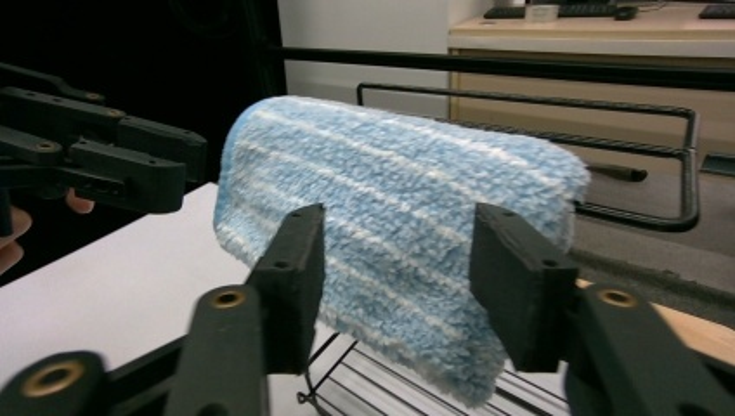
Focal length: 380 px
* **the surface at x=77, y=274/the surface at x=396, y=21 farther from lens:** The surface at x=396, y=21
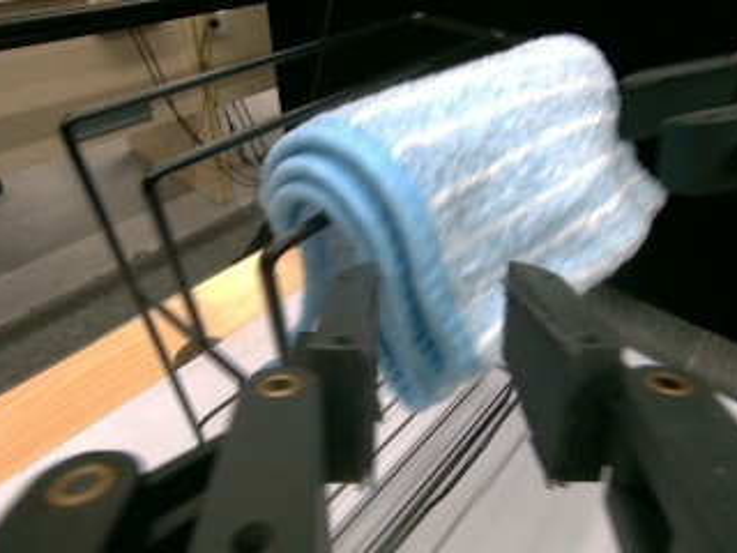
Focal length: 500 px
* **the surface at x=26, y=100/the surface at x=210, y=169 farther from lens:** The surface at x=210, y=169
